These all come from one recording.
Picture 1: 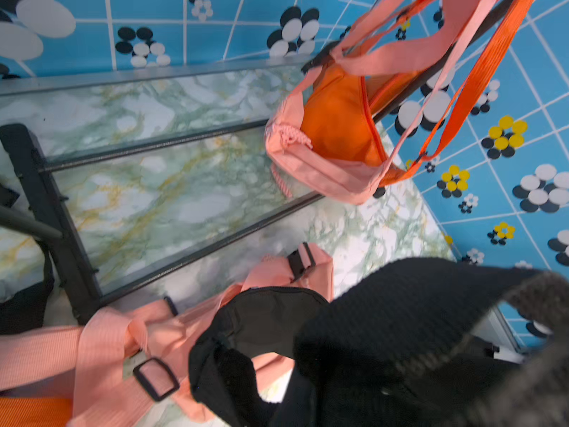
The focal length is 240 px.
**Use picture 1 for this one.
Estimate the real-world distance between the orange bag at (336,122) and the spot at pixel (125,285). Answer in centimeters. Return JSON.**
{"result_cm": 43}

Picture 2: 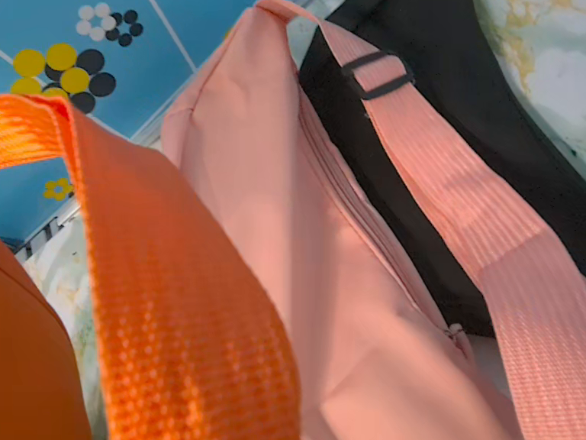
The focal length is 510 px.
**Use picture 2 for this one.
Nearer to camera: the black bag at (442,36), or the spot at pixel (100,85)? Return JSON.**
{"result": "black bag at (442,36)"}

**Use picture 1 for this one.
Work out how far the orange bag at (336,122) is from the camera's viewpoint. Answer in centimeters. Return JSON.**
{"result_cm": 46}

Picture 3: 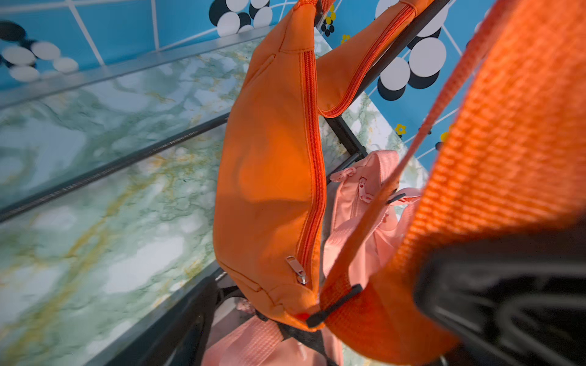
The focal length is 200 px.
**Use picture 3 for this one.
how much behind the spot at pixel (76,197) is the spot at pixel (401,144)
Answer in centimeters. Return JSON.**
{"result_cm": 30}

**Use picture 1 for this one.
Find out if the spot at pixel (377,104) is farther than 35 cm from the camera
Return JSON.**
{"result": true}

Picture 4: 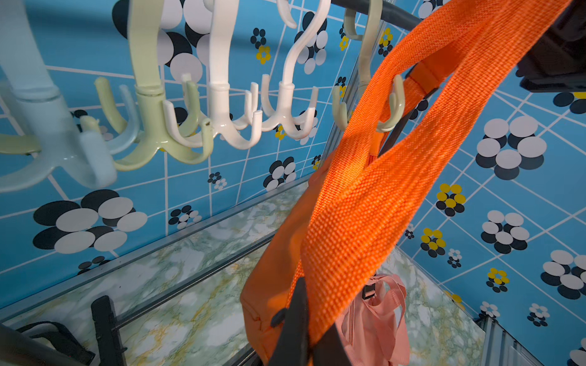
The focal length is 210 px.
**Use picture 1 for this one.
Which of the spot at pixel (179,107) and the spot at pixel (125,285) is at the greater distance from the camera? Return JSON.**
{"result": "spot at pixel (179,107)"}

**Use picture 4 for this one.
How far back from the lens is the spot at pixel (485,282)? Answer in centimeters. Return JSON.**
{"result_cm": 62}

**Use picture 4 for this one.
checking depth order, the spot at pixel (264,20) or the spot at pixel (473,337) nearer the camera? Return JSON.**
{"result": "spot at pixel (264,20)"}

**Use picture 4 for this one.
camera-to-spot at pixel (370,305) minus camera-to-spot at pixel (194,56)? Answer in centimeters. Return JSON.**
{"result_cm": 13}

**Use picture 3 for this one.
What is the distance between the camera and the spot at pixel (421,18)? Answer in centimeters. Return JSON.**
{"result_cm": 28}

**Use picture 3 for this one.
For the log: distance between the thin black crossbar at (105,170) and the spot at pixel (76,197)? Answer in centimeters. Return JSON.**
{"result_cm": 4}

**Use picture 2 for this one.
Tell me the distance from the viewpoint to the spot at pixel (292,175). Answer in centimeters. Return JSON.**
{"result_cm": 32}

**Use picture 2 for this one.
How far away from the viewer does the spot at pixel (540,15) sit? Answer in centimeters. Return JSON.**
{"result_cm": 36}

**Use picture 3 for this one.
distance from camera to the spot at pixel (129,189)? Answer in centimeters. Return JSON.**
{"result_cm": 27}

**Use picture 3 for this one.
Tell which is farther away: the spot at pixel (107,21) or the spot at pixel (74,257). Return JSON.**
{"result": "spot at pixel (107,21)"}

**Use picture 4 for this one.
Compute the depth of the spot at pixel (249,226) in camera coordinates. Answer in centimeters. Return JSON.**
{"result_cm": 67}

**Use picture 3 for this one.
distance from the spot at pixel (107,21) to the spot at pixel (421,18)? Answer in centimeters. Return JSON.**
{"result_cm": 44}

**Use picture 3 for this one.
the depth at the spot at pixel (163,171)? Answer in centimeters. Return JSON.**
{"result_cm": 30}

